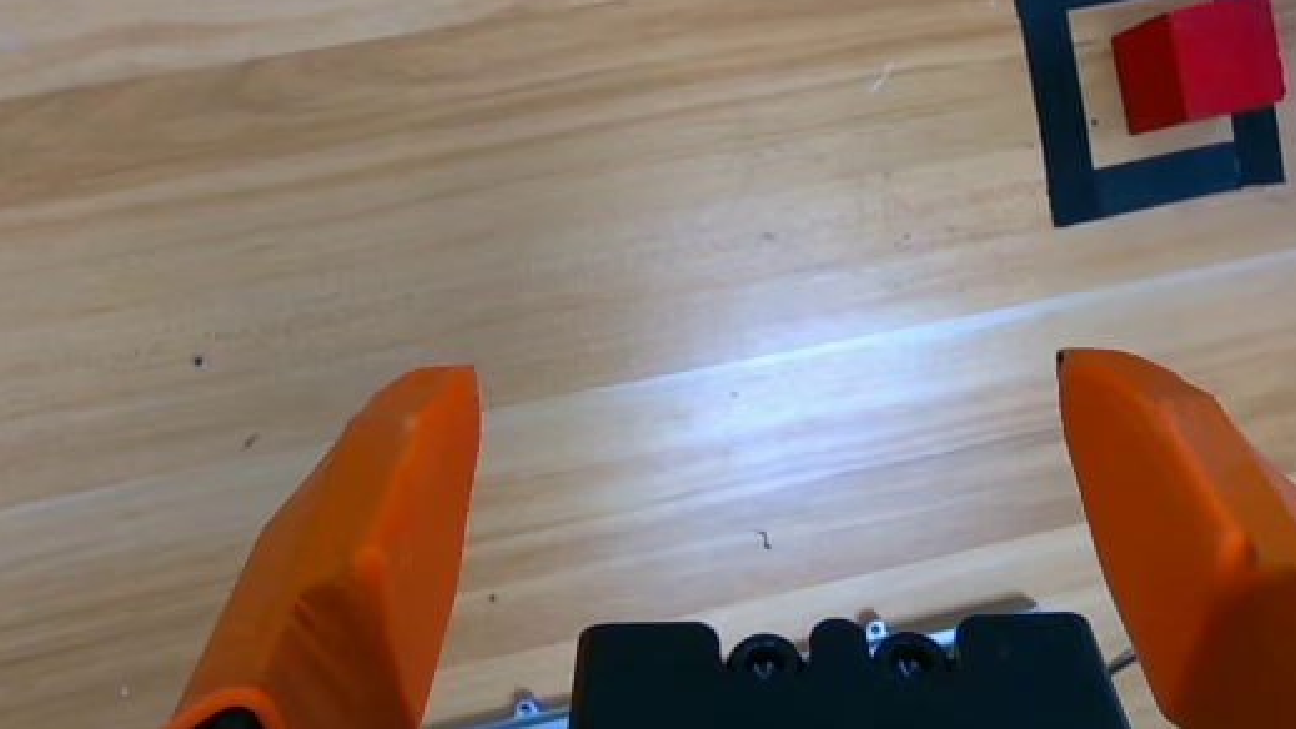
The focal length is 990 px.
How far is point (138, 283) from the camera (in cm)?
34.5
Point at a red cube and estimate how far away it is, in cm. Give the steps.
Position in the image: (1199, 63)
Endpoints: (1187, 8), (1209, 116)
Size in the image = sqrt((1209 - 1187)^2 + (116 - 8)^2) = 110 px
Physical size ≈ 3.9 cm
Depth = focal length * physical size / size in the image = 990 * 3.9 / 110 = 35.1 cm
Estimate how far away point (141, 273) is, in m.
0.345
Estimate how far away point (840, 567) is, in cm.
38.1
